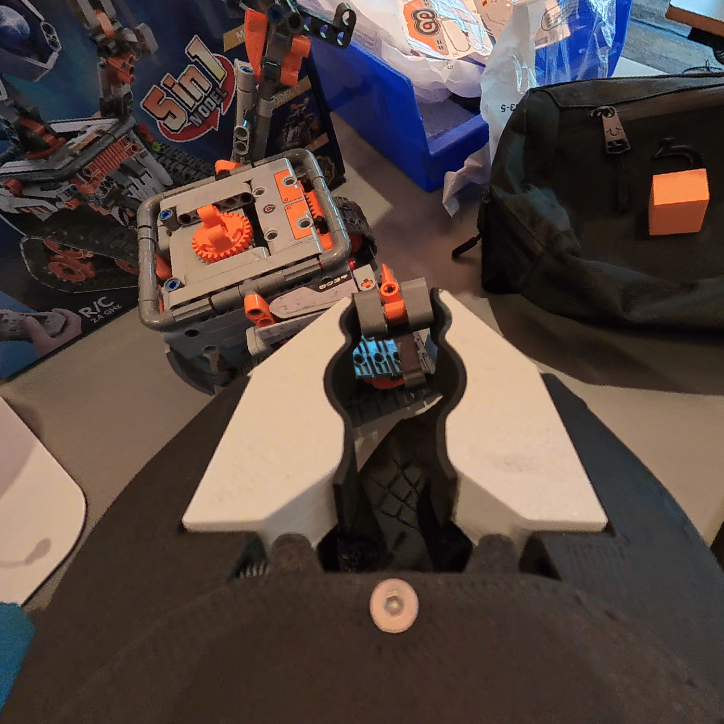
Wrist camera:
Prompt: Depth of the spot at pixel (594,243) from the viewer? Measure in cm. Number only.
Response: 23.3

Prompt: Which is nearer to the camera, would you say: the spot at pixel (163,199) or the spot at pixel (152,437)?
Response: spot at pixel (163,199)

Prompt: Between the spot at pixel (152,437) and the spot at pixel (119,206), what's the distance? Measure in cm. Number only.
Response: 15.7

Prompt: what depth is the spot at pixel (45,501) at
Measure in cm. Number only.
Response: 27.4

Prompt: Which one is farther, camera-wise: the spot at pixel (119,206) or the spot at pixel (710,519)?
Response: spot at pixel (119,206)

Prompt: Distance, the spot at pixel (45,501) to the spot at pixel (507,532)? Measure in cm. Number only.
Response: 31.3

